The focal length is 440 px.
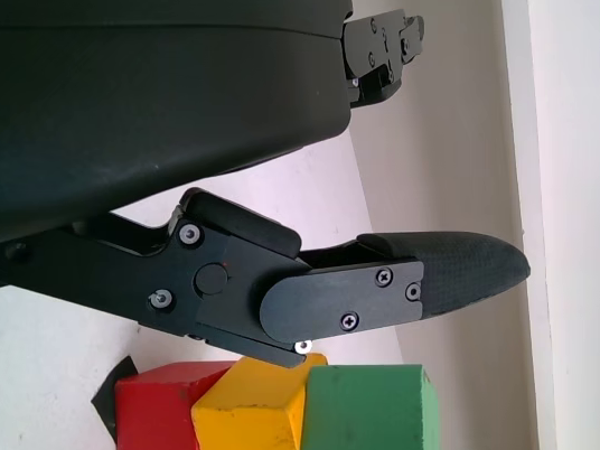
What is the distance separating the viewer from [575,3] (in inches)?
21.76

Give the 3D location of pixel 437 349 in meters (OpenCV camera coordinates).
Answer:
(0.244, 0.221, 0.770)

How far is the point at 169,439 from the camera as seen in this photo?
18.4 centimetres

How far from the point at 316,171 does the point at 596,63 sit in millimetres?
411

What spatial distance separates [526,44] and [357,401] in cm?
56.5

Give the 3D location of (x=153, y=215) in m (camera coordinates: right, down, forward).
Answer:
(-0.081, -0.005, 0.247)

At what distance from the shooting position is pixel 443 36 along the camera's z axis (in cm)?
58.4

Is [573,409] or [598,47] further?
[573,409]

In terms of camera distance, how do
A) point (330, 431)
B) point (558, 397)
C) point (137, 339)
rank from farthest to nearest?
point (558, 397), point (137, 339), point (330, 431)

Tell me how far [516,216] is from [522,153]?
3.82 inches

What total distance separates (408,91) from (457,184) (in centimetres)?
15.6

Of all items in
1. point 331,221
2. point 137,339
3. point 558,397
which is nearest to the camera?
point 137,339

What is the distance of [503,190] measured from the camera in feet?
2.106

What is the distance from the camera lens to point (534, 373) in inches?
29.12

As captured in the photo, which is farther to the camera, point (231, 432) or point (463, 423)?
point (463, 423)

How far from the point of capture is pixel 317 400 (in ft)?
0.577

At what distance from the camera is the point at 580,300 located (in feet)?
2.304

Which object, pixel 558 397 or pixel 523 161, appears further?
pixel 558 397

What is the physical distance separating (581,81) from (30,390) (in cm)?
69.1

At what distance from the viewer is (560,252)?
67.9 centimetres

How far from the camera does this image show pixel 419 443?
6.11 inches

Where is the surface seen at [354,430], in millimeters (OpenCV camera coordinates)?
(21, 78, 166)

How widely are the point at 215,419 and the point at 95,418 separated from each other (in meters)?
0.053
